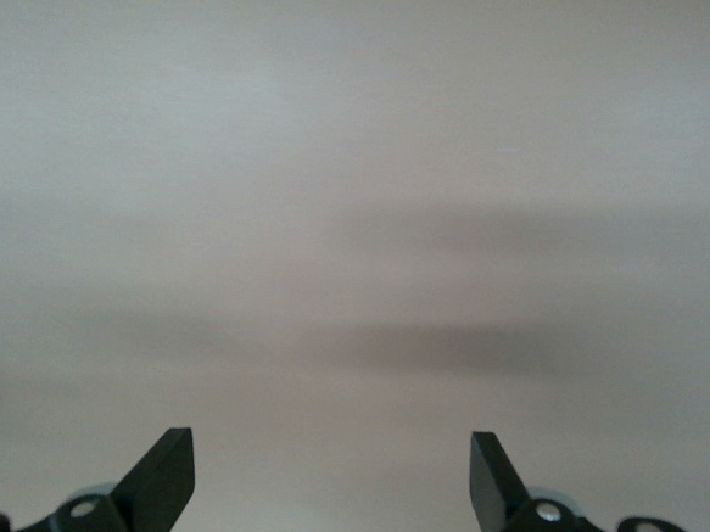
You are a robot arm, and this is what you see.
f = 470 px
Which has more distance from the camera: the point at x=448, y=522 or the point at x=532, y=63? The point at x=448, y=522
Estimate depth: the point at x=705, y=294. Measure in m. 0.321 meters
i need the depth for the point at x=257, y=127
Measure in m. 0.316 meters
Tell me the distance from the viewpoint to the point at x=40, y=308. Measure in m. 0.359 meters
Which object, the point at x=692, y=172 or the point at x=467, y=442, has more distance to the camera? The point at x=467, y=442
